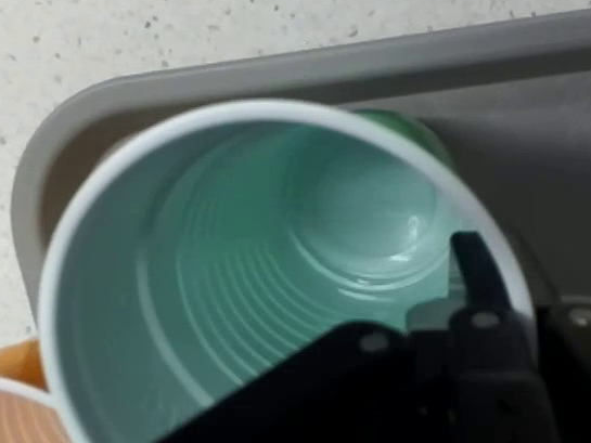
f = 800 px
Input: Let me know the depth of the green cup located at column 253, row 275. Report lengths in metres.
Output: 0.227 m.
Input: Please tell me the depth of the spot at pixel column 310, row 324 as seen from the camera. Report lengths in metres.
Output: 0.232 m.
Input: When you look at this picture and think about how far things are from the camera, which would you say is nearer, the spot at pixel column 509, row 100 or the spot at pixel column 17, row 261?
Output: The spot at pixel column 509, row 100.
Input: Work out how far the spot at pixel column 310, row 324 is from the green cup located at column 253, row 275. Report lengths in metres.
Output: 0.023 m.
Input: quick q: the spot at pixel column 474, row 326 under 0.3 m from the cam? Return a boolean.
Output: True
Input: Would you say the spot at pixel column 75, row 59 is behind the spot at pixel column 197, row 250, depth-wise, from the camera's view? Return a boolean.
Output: True
